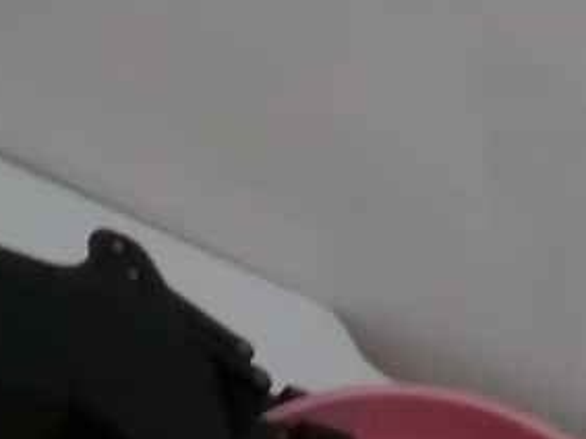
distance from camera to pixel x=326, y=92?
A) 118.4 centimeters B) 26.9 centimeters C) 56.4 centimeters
C
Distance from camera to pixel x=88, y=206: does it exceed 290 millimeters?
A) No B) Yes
B
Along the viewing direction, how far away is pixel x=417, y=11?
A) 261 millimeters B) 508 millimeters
B
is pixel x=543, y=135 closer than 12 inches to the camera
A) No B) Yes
A
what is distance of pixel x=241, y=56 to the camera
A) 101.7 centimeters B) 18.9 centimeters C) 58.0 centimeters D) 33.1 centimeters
C
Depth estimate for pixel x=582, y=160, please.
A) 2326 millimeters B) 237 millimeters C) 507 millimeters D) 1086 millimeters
C
